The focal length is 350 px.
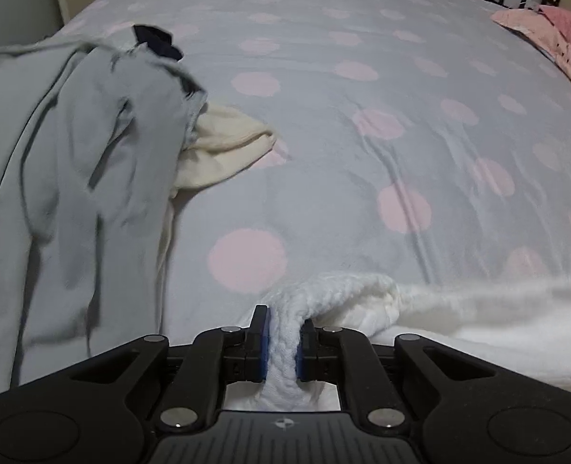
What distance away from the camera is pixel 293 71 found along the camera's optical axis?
0.513 metres

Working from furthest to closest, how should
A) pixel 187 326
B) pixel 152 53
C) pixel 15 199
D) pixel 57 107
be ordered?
pixel 152 53, pixel 187 326, pixel 57 107, pixel 15 199

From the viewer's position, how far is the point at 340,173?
0.390 metres

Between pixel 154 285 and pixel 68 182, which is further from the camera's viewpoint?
pixel 154 285

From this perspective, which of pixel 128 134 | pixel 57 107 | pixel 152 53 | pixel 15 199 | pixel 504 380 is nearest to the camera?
pixel 504 380

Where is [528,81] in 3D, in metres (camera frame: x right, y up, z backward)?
(0.587, 0.359, -0.642)

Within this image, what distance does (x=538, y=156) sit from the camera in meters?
0.468

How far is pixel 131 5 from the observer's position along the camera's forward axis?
2.287 ft

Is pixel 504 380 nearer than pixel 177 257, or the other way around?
pixel 504 380

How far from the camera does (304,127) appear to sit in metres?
0.432

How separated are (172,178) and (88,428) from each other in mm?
260

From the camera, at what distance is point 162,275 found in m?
0.291

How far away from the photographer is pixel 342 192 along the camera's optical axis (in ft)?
1.232

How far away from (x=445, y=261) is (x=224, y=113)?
30.5 cm

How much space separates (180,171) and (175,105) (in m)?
0.065

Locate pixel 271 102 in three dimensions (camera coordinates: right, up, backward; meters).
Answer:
(-0.019, 0.177, -0.460)

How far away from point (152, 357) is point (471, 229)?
0.374 m

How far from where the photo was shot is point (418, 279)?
1.049ft

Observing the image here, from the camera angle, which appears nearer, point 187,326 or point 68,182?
point 68,182

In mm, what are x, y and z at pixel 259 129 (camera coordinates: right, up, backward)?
(-30, 120, -401)

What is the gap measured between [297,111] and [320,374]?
0.408 metres

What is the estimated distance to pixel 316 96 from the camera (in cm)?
47.6

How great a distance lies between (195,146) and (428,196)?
10.44 inches
